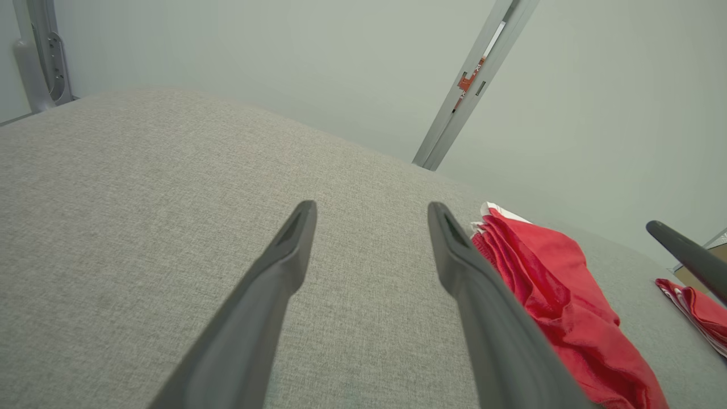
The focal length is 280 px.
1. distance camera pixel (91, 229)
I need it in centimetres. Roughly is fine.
It's about 18 centimetres away.
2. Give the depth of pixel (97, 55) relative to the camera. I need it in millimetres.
Pixel (97, 55) sits about 679 millimetres away.
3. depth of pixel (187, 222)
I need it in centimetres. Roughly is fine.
Depth: 21 centimetres.
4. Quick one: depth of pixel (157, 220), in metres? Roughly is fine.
0.20 metres from the camera.
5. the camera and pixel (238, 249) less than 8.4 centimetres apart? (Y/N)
N
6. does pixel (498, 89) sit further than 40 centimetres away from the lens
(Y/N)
Y
